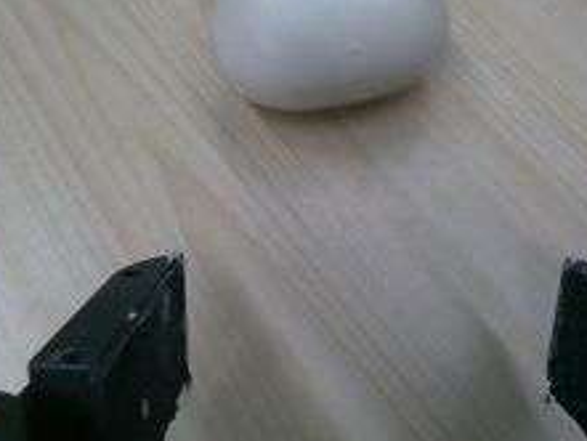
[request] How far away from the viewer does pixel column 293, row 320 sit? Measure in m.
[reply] Somewhere near 0.124 metres.
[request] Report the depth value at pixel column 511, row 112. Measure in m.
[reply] Estimated at 0.141 metres.
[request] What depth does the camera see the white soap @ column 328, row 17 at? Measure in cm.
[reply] Approximately 11.7 centimetres.
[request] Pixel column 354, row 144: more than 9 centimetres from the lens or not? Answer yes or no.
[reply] Yes
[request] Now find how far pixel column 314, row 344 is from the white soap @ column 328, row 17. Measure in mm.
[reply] Somewhere around 67 millimetres.
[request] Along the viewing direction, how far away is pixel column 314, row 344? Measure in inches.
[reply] That's 4.8 inches.
